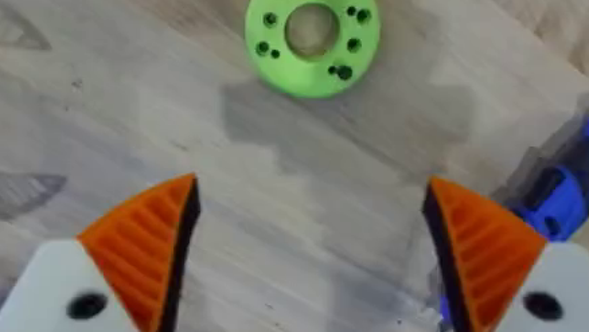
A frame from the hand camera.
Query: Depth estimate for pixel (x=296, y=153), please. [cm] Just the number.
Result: 37.6
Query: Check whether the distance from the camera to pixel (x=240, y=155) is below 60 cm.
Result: Yes
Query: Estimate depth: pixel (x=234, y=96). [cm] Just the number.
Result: 35.8
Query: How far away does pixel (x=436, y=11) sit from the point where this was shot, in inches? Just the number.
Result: 13.3
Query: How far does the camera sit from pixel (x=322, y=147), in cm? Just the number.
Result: 37.5
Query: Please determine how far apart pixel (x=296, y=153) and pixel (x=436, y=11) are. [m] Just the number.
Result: 0.141
